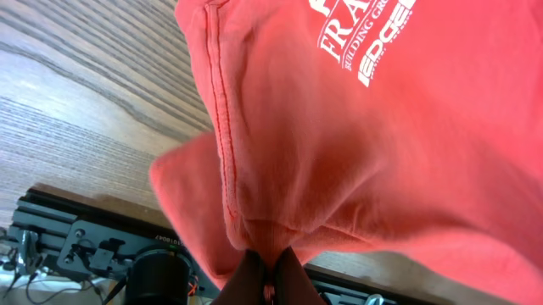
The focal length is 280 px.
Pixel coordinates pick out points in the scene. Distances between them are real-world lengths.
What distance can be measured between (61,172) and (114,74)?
4.58 inches

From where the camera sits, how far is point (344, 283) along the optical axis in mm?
425

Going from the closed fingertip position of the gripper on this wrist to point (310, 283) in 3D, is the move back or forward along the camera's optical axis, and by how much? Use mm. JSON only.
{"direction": "back", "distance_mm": 33}

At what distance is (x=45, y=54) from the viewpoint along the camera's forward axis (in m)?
0.223

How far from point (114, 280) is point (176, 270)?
8.6 cm

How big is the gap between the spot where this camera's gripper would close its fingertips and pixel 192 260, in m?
0.240

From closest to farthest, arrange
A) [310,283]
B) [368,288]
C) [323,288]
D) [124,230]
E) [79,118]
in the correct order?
[310,283], [79,118], [124,230], [323,288], [368,288]

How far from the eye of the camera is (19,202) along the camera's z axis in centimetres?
25.9

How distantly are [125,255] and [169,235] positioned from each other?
4.8 centimetres

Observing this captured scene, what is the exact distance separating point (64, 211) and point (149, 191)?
8.0 centimetres

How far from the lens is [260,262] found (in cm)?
7.4

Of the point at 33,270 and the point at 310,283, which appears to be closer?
the point at 310,283

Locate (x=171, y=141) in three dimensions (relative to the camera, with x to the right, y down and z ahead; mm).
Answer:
(-101, -11, 278)

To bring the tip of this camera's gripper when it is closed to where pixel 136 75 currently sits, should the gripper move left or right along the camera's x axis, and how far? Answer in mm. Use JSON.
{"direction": "left", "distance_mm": 120}

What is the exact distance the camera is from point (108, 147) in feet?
0.879

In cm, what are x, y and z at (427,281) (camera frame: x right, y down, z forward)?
(27.6, 22.8, 48.3)

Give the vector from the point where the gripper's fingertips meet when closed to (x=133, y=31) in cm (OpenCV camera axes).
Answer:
(-11.5, -13.6, 13.3)

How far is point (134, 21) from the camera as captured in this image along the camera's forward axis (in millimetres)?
225

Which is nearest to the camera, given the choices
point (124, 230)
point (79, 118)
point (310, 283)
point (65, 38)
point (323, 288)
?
point (310, 283)

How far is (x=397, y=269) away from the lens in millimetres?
450

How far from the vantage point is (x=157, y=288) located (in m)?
0.263

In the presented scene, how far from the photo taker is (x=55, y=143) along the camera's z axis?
0.840 feet

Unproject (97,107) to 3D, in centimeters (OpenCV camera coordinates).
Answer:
(-15.9, -4.2, 24.9)

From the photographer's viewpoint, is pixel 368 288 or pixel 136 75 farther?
pixel 368 288

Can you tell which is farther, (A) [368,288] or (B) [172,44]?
(A) [368,288]

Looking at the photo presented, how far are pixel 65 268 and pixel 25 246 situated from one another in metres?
0.044

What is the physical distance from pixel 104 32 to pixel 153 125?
88mm
